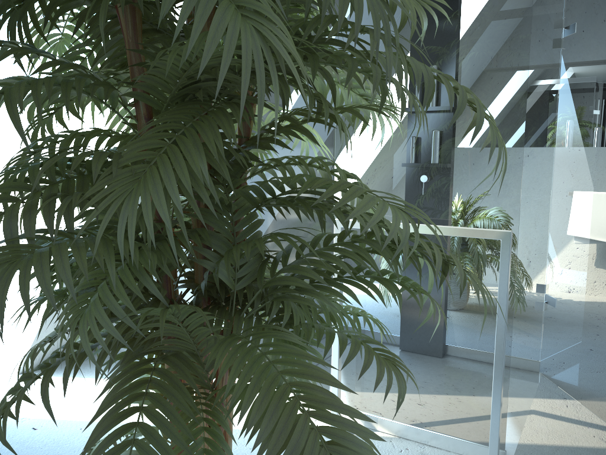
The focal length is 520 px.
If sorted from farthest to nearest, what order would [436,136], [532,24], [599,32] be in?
[532,24] > [599,32] > [436,136]

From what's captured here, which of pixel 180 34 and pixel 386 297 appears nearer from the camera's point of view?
pixel 180 34

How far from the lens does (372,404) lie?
2123 mm

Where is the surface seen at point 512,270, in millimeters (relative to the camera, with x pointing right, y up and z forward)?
(718, -147, 1797)

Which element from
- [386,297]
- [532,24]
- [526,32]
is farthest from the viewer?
[532,24]

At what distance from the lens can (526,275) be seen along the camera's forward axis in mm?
2721

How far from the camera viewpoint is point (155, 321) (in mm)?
835

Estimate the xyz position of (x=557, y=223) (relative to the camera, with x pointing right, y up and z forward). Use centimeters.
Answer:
(125, 2, 257)

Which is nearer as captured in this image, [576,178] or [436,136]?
[436,136]

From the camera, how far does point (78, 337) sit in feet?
4.02

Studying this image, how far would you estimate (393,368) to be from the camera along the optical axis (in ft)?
2.54

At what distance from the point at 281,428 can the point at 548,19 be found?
8.59 feet

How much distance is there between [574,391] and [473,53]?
5.37ft

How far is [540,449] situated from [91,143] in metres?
2.15

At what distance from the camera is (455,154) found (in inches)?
73.1

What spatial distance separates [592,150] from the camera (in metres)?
2.30

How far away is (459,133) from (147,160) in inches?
52.5

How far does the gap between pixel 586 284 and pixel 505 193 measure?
2.89 feet

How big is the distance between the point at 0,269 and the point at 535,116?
99.9 inches

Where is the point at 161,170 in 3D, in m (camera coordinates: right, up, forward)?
(-0.18, 0.07, 0.65)

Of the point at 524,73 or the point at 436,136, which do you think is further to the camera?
the point at 436,136

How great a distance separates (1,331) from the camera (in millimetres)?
532

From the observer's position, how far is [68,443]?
1998 mm
